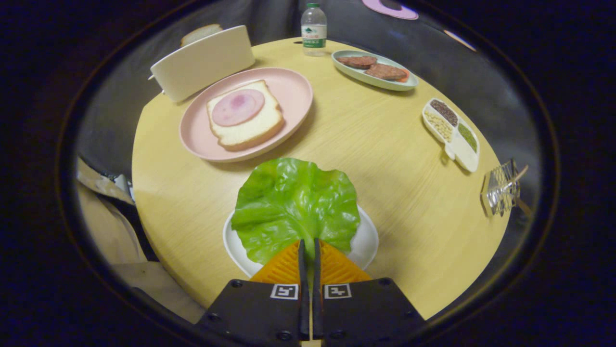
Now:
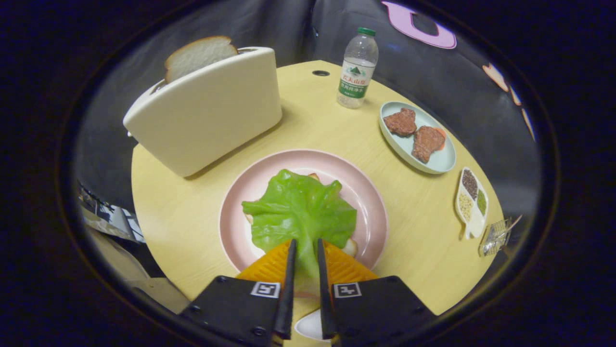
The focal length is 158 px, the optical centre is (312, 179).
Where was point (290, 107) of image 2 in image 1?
[264, 59]
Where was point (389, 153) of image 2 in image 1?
[339, 77]
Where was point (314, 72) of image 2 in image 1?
[294, 42]
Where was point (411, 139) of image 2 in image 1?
[366, 70]
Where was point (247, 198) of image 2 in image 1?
[213, 101]
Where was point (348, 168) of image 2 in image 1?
[286, 74]
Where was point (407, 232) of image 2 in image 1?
[350, 125]
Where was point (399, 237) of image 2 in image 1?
[339, 127]
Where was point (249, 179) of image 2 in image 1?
[218, 90]
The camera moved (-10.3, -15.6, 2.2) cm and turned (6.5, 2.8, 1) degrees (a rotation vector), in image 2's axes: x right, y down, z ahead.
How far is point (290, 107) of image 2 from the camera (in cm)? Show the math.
Same point in image 1: (264, 59)
Lens distortion: too large to triangulate
Estimated depth: about 30.0 cm
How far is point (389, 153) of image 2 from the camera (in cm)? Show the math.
Same point in image 1: (339, 77)
Lens distortion: too large to triangulate
Estimated depth: about 26.1 cm
